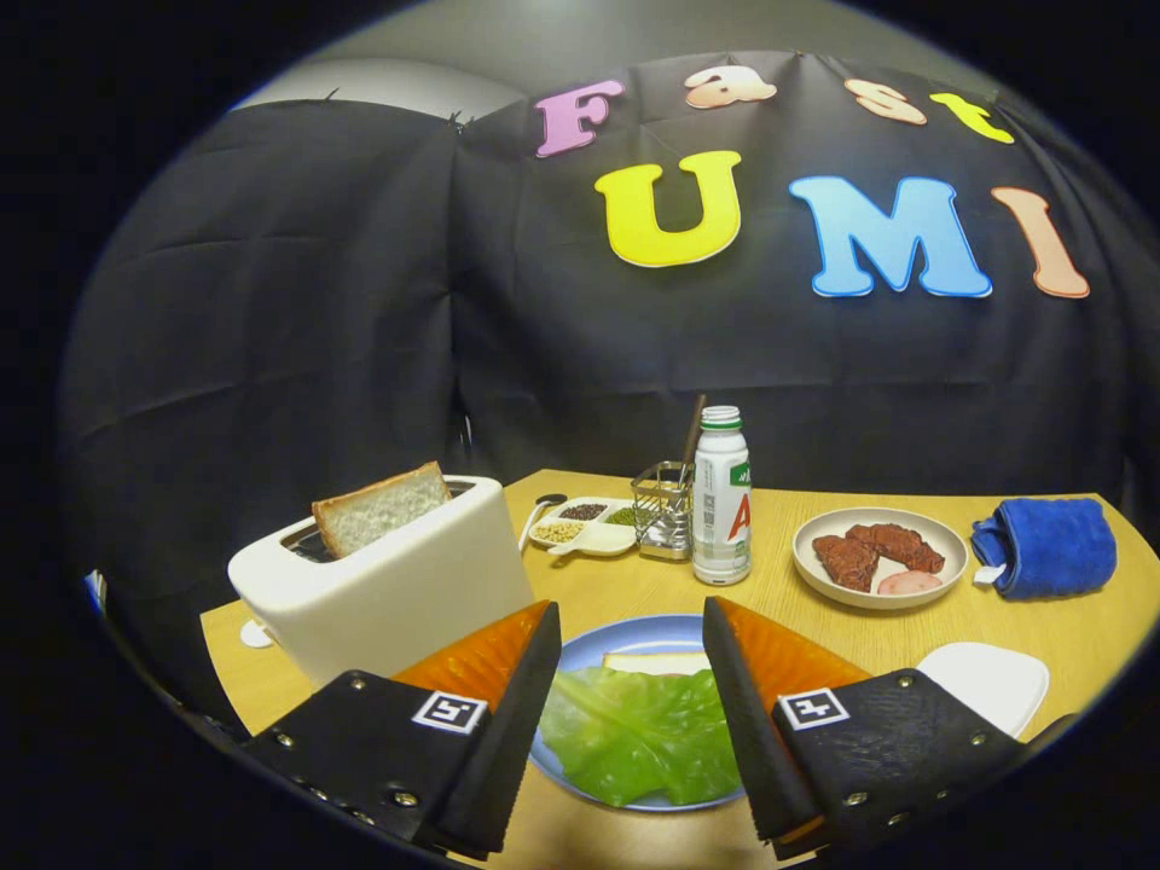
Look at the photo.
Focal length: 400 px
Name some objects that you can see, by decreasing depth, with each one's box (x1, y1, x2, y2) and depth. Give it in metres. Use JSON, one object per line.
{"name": "colorful foam letter", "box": [594, 151, 741, 268], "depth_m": 0.724}
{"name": "white divided sauce dish", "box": [528, 497, 636, 556], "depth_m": 0.517}
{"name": "metal wire basket", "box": [631, 460, 694, 561], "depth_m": 0.461}
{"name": "cooked meat piece", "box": [846, 523, 945, 574], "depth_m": 0.383}
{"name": "white bottle", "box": [692, 406, 752, 585], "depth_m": 0.373}
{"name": "cooked meat piece", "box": [812, 535, 877, 592], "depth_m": 0.371}
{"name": "white bowl", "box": [793, 507, 969, 609], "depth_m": 0.367}
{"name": "blue plate", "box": [529, 614, 744, 812], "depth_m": 0.296}
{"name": "bread slice", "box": [603, 651, 710, 675], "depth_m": 0.245}
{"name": "white toaster", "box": [227, 475, 533, 689], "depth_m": 0.233}
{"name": "bread slice", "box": [312, 460, 451, 559], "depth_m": 0.193}

